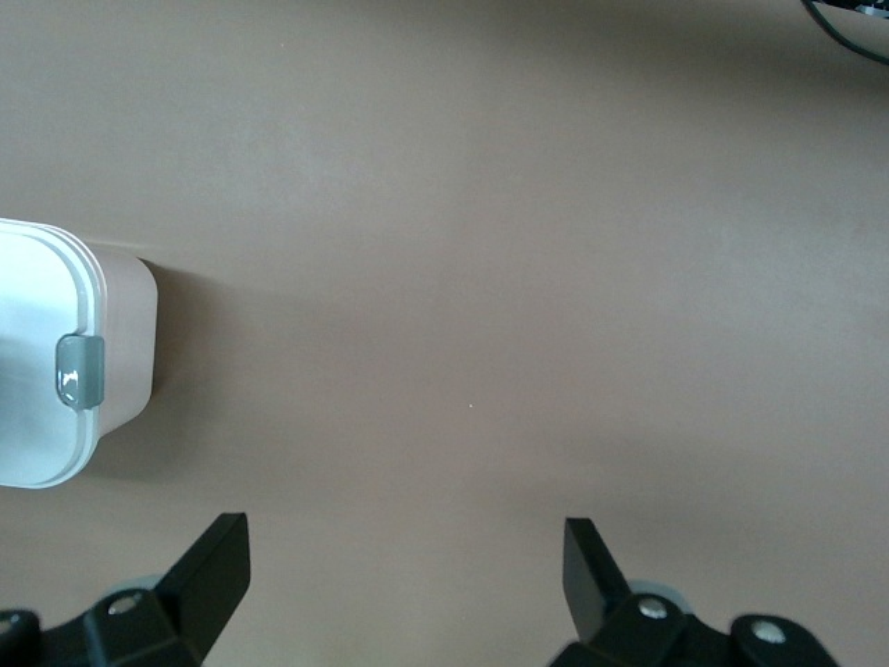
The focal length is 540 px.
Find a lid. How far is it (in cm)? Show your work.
Location: (50, 274)
Edge pixels: (52, 228), (52, 484)
Span in the image = 484 − 228 = 256 px
True span ≈ 23.1 cm
Depth = focal length × true span ÷ span in the image = 540 × 23.1 ÷ 256 = 48.7 cm
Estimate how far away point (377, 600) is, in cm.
64.5
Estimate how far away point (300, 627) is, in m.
0.653
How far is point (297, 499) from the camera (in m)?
0.635
